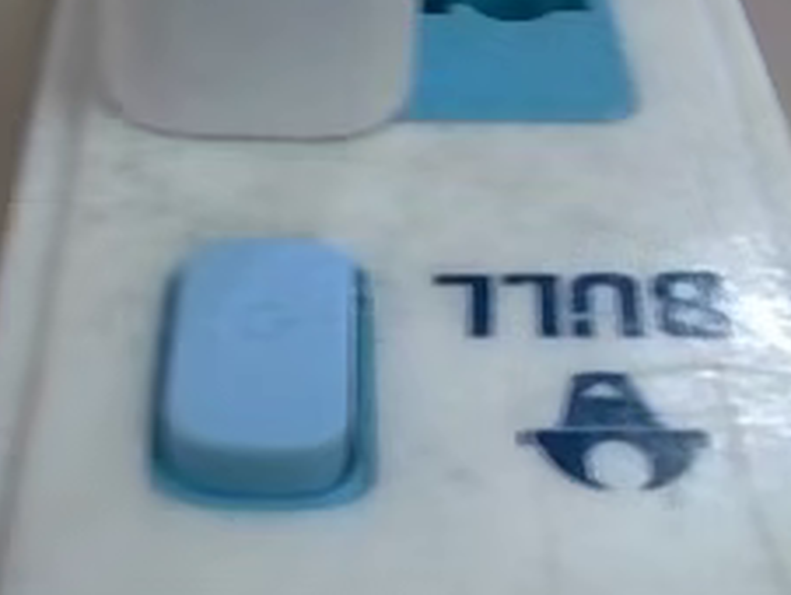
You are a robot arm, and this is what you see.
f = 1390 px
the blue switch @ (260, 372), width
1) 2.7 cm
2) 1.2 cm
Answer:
2
